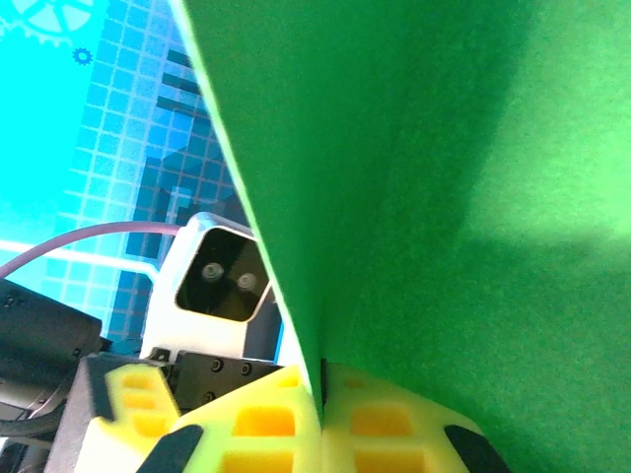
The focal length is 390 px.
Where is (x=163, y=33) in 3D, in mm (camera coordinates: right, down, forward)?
(-269, -363, 669)

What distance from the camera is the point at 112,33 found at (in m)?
0.64

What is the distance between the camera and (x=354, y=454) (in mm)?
55

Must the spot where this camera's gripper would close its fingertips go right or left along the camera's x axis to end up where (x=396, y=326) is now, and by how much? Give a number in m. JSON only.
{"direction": "right", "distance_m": 0.020}

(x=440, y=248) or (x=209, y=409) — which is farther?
(x=440, y=248)

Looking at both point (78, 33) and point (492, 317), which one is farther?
point (78, 33)

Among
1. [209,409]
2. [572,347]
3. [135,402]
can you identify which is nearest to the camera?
[209,409]

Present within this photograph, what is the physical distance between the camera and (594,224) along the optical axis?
0.10m

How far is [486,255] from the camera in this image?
0.10 m

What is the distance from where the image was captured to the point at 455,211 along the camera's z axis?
104 mm

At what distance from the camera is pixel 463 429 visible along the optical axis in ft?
0.20

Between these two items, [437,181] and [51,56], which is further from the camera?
[51,56]

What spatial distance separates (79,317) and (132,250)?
1.646ft

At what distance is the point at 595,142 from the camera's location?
97 mm

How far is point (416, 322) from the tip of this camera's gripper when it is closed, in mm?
31

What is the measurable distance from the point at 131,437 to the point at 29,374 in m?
0.13

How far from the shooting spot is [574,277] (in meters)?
0.10

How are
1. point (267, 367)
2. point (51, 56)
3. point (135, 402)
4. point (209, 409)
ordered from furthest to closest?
point (51, 56) > point (267, 367) > point (135, 402) > point (209, 409)

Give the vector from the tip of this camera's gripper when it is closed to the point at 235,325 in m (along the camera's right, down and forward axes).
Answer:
(-0.041, 0.007, 0.094)

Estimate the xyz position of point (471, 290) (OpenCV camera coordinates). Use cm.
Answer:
(4.2, 1.3, 10.3)

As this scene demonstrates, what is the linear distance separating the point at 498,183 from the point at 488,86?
0.03 meters

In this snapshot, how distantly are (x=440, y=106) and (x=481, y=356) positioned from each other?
0.07 metres

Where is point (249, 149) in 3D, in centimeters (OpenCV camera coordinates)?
(-0.8, -1.1, 4.8)

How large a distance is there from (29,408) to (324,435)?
8.05 inches

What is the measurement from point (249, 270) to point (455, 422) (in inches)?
5.25

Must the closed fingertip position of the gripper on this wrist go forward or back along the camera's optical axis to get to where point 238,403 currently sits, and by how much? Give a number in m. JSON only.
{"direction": "back", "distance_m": 0.023}

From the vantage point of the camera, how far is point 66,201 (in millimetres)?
626
